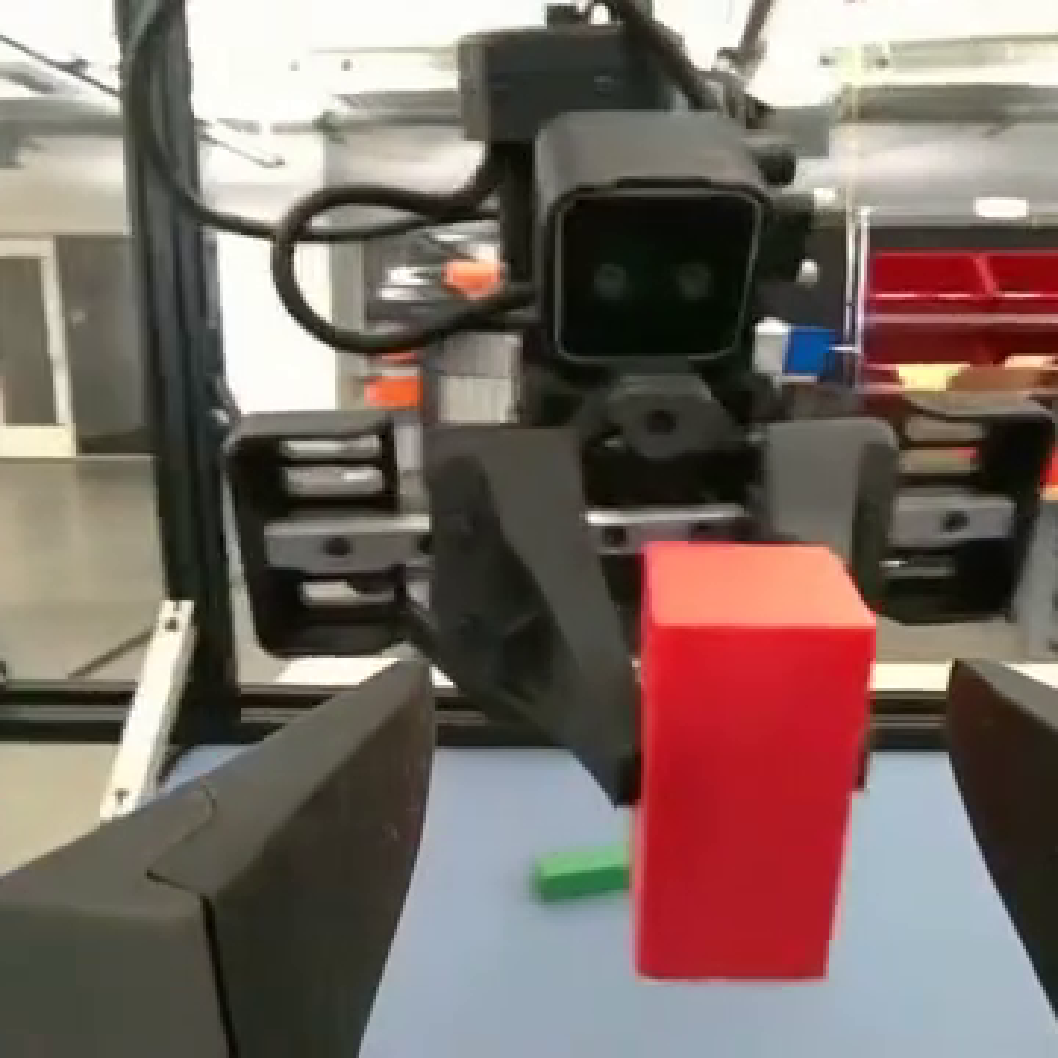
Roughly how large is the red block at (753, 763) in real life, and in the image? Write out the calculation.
True size ≈ 6.7 cm
Endpoints: (746, 980), (761, 546)
Size in pixels = √((761 − 746)² + (980 − 546)²) = 434 px
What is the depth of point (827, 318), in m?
3.955
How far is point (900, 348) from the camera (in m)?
3.848
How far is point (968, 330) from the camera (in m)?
3.801
